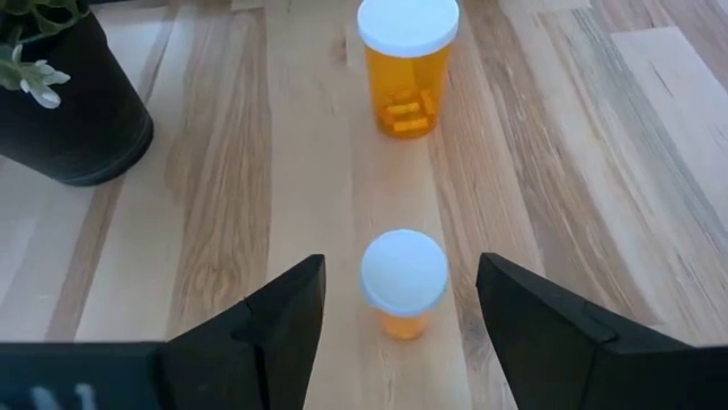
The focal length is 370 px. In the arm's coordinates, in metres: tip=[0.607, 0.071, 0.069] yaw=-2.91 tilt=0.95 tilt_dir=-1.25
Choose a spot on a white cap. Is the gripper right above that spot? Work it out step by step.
White cap: at (403, 284)
Where the gripper would land: (406, 272)
Error right in the image ≈ -0.002 m
Error up in the image ≈ -0.003 m
Image right, in the arm's axes = (cos(yaw), sin(yaw)) = (cos(-2.91), sin(-2.91)) = (-0.973, -0.230)
Image up, in the arm's axes = (-sin(yaw), cos(yaw)) = (0.230, -0.973)
Move = error right × image right + error up × image up = -0.002 × (-0.973, -0.230) + (-0.003) × (0.230, -0.973) = (0.001, 0.003) m
Target = tip + move = (0.607, 0.071) + (0.001, 0.003) = (0.608, 0.074) m
Length of the move = √(0.001² + 0.003²) = 0.003 m
Lined up (within 0.02 m)? 0.003 < 0.02, so yes
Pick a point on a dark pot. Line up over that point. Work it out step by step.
Dark pot: at (68, 103)
Where the gripper would land: (406, 272)
Error right in the image ≈ -0.151 m
Error up in the image ≈ 0.087 m
Image right, in the arm's axes = (cos(yaw), sin(yaw)) = (cos(-2.91), sin(-2.91)) = (-0.973, -0.230)
Image up, in the arm's axes = (-sin(yaw), cos(yaw)) = (0.230, -0.973)
Move = error right × image right + error up × image up = -0.151 × (-0.973, -0.230) + 0.087 × (0.230, -0.973) = (0.167, -0.050) m
Target = tip + move = (0.607, 0.071) + (0.167, -0.050) = (0.774, 0.021) m
Length of the move = √(0.167² + (-0.050)²) = 0.174 m
Already lined up (within 0.02 m)? 0.174 ≥ 0.02, so no
